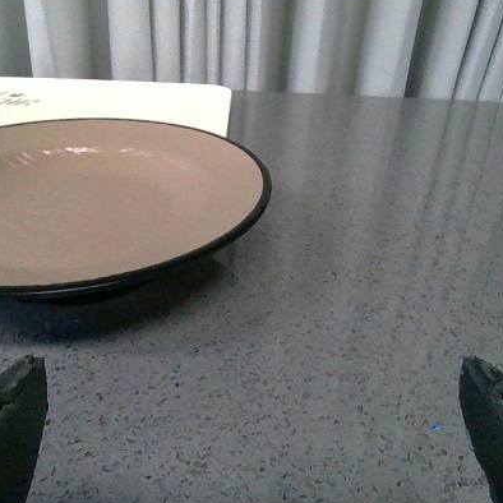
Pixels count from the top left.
Do we move right or left to line up with the plate at 60,207?
[A] right
[B] left
Answer: [B] left
Compute the distance along the gripper's forward axis from the finger tips to the plate at 60,207.
[A] 42.5 centimetres
[B] 10.9 centimetres
[C] 83.9 centimetres
[D] 21.6 centimetres
Answer: [D] 21.6 centimetres
